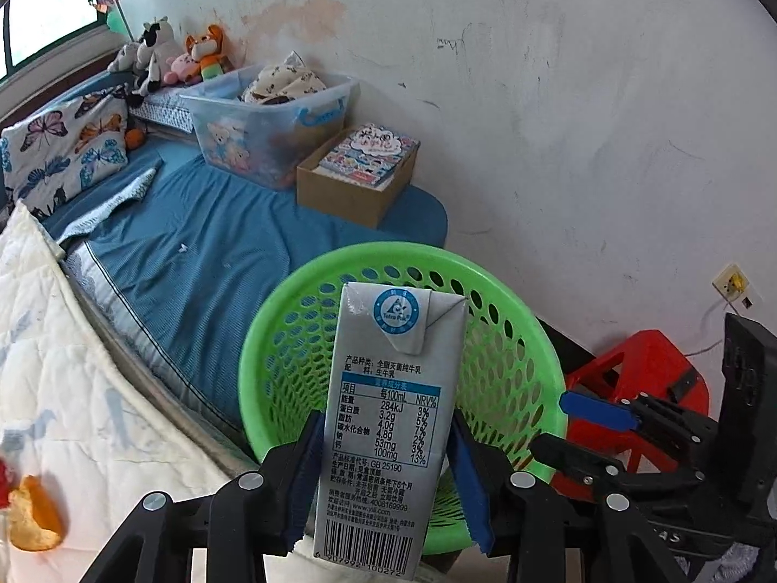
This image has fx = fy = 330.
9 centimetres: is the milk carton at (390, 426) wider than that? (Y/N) N
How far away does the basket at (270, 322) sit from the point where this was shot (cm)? ~26 centimetres
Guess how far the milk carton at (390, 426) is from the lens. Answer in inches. ~4 inches
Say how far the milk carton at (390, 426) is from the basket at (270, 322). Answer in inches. ~7 inches
